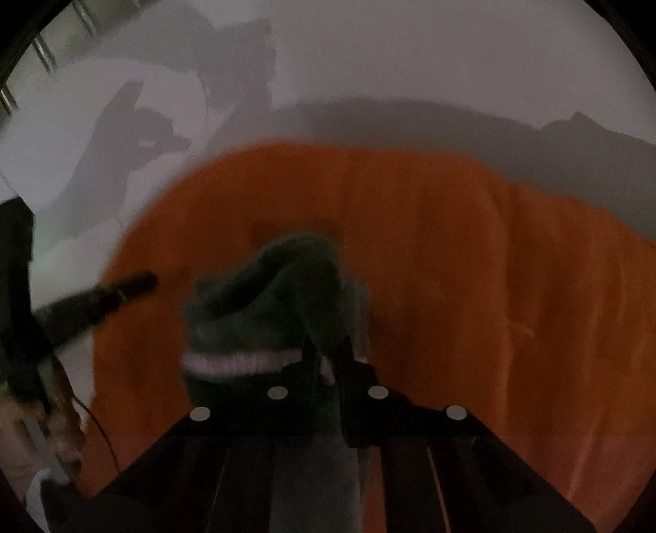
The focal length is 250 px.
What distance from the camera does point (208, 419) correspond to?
0.249 ft

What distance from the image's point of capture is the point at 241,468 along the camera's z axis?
0.057 metres

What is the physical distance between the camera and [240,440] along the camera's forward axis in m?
0.069

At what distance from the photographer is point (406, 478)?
0.173 feet

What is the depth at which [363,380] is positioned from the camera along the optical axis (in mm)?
101

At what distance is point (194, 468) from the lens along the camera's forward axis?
0.174 ft

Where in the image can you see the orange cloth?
[471,267]

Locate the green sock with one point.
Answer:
[282,299]
